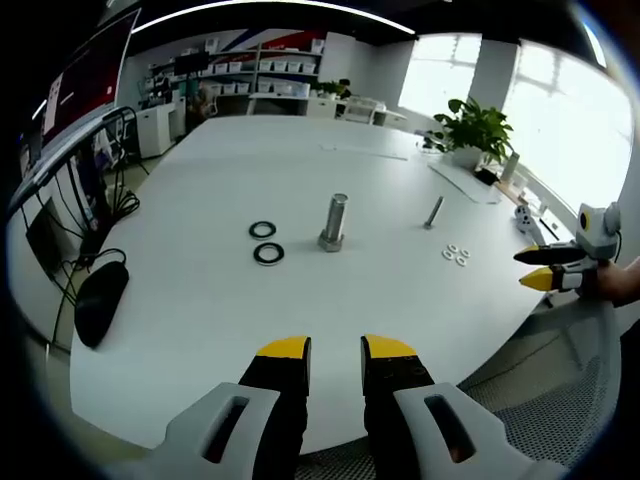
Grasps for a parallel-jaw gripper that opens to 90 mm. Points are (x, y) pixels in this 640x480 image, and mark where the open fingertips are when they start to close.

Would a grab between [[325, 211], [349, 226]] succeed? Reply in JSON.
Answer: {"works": true}

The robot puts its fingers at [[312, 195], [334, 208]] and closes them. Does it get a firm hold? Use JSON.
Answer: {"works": false, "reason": "misses"}

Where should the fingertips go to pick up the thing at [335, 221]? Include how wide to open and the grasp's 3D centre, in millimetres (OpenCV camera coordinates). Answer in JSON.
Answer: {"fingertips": [[323, 208], [346, 233]], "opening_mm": 50, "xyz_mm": [3, -27, 243]}

